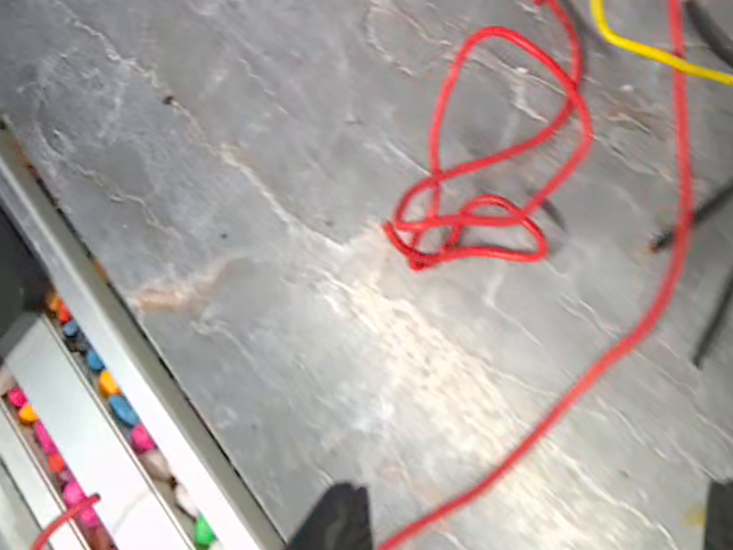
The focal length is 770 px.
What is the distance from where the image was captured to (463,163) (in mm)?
239

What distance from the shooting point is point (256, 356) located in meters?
0.273

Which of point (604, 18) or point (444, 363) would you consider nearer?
point (604, 18)

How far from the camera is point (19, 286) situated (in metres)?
0.307

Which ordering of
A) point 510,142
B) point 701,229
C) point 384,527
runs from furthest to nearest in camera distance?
1. point 384,527
2. point 510,142
3. point 701,229

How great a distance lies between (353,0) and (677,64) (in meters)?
0.112

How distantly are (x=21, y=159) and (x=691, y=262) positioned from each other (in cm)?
25.3

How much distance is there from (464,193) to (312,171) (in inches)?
2.14

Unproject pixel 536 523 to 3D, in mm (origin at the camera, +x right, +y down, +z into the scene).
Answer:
(50, 64, 230)

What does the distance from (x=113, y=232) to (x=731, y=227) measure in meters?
0.212

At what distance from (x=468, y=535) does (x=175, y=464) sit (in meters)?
0.103

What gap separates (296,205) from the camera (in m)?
0.266

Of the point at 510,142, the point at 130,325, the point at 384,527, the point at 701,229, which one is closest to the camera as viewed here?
the point at 701,229

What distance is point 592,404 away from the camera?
0.728ft

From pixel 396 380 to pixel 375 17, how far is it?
10.9 centimetres

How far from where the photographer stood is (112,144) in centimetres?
30.1

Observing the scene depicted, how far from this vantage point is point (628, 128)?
0.214 meters

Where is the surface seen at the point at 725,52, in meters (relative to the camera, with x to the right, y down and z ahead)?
(0.103, -0.058, 0.200)

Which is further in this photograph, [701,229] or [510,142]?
[510,142]

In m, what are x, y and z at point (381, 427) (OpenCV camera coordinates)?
(0.007, 0.041, 0.252)

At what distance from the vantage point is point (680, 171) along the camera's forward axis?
0.208 m

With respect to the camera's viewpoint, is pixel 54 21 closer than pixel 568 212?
No

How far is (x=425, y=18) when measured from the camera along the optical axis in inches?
9.61
